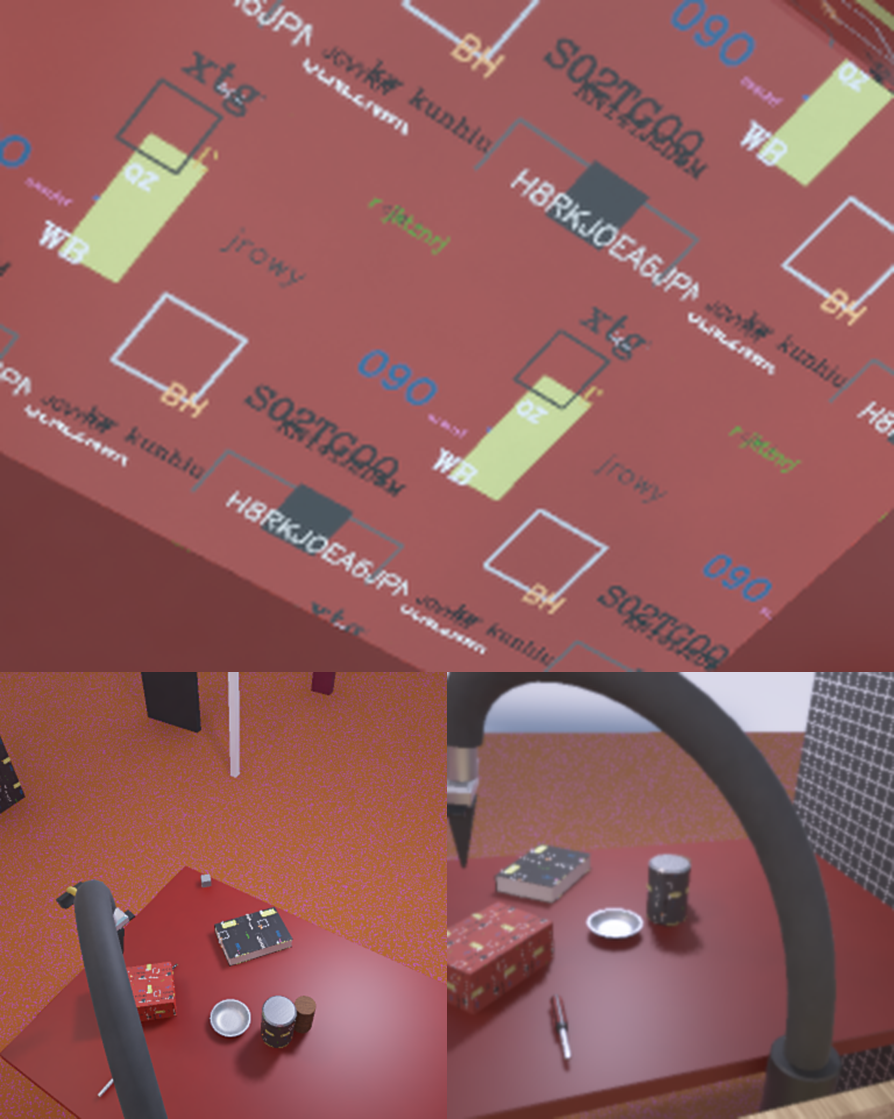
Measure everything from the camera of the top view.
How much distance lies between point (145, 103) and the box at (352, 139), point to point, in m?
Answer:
Straight line: 0.026 m.
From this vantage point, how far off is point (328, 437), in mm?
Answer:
That's 262 mm.
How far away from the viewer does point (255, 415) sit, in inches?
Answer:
Around 10.2 in.
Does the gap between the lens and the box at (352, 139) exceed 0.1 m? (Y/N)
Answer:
Y
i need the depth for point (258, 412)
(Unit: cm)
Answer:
Around 25.9 cm.
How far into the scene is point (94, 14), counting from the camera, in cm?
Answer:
Maybe 22.4 cm.
